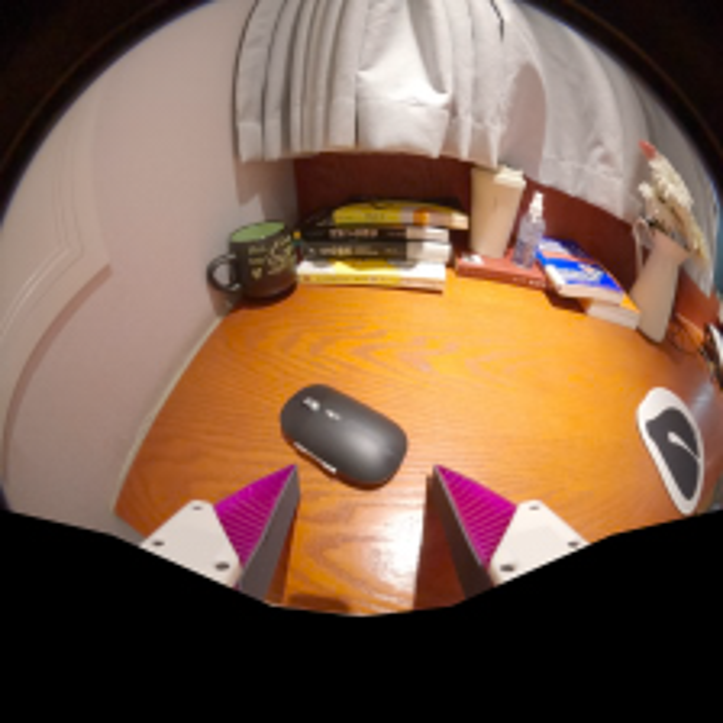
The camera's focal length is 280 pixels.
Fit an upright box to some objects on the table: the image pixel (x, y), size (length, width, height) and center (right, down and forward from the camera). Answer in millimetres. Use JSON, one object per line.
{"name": "black computer mouse", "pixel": [343, 434], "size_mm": [96, 55, 30], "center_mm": [-14, 58, 209]}

